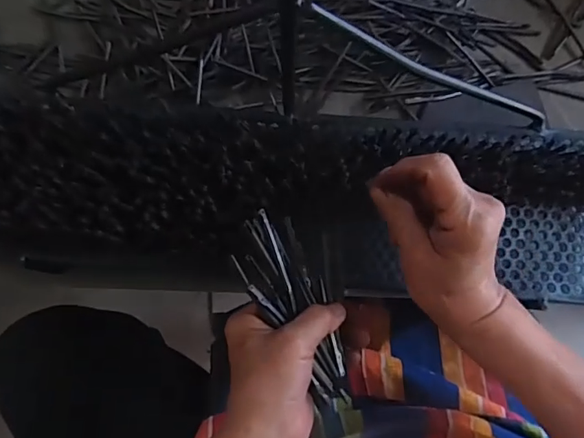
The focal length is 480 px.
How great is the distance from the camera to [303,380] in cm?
30.8

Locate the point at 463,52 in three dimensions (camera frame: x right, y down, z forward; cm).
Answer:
(18.1, -17.5, 50.8)

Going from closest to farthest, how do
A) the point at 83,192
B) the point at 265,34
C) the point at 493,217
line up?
the point at 493,217, the point at 83,192, the point at 265,34

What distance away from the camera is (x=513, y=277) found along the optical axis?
40.3 cm

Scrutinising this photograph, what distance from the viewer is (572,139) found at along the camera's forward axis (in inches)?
16.30

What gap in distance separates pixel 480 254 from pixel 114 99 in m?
0.399

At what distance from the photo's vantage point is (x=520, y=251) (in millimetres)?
407

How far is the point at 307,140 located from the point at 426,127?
0.167m

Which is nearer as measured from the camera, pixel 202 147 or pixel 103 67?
pixel 202 147

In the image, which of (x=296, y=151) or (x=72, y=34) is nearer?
(x=296, y=151)

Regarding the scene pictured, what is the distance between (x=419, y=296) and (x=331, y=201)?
104mm

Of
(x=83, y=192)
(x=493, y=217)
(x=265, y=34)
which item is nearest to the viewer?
(x=493, y=217)

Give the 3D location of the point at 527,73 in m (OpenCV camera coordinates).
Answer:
(0.251, -0.155, 0.513)

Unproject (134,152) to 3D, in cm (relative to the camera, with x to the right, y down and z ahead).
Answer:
(-12.5, -5.3, 38.2)

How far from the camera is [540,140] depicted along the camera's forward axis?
0.409 meters

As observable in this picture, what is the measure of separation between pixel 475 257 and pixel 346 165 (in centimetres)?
13.0

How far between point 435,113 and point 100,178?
1.080ft

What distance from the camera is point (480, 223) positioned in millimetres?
283

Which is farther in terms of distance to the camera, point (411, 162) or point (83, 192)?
point (83, 192)

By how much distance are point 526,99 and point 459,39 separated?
9.4 centimetres

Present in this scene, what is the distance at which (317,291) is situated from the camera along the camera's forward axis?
1.172 feet

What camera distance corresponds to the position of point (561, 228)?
1.352 ft

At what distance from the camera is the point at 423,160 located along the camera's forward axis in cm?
29.6
